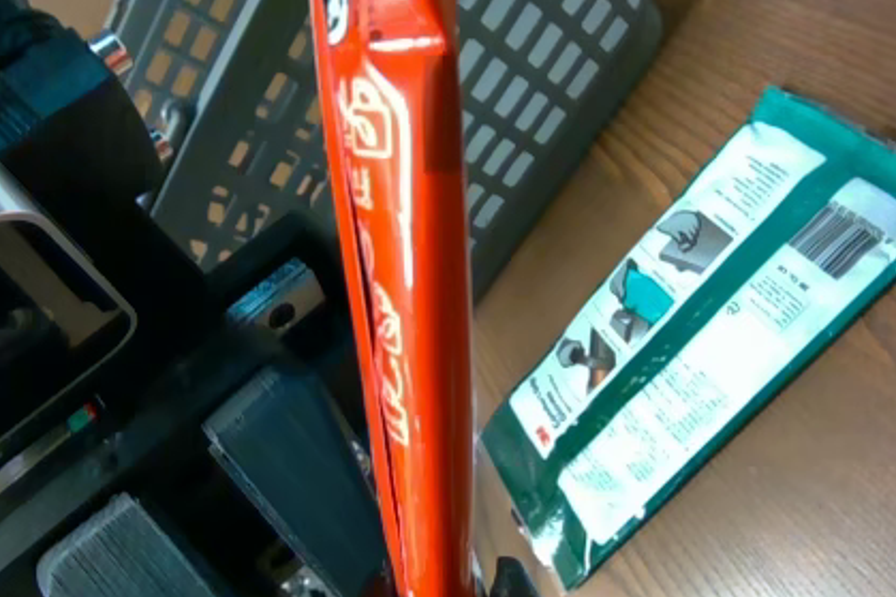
### Does moving the red packet seen at [383, 26] rightward, as the camera sees it, eat into the gap between it and the pale green packet seen at [792, 232]?
A) no B) yes
B

### If something is placed just left of the red packet seen at [383, 26] in the picture, is it on the side of the red packet seen at [383, 26] that faces the pale green packet seen at [792, 232]?
A) yes B) no
B

